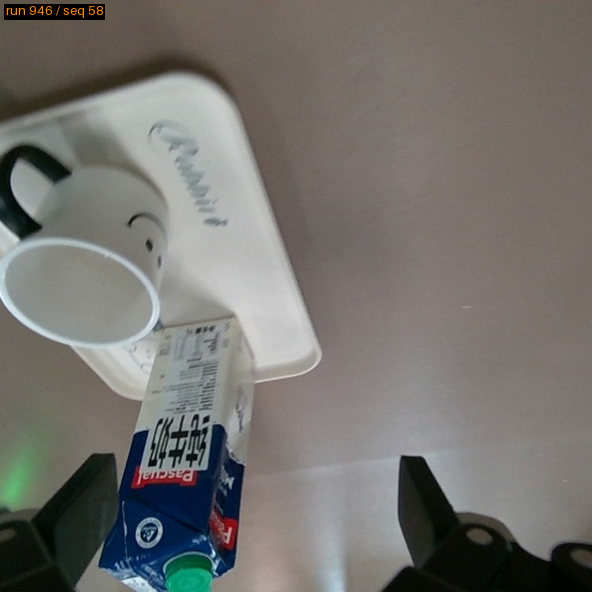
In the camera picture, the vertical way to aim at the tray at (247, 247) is up.
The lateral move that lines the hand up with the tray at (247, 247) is 2.1 cm left.
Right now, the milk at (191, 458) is 19.6 cm from the gripper tips.
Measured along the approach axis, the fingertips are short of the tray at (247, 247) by 21.6 cm.
